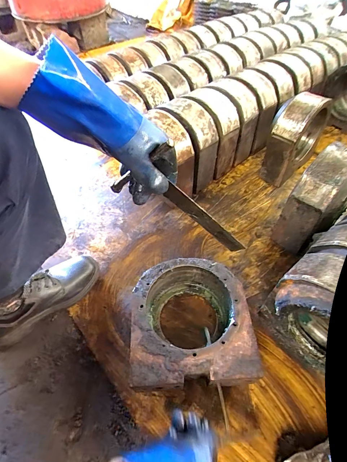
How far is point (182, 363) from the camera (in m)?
0.488
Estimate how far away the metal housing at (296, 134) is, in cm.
81.9
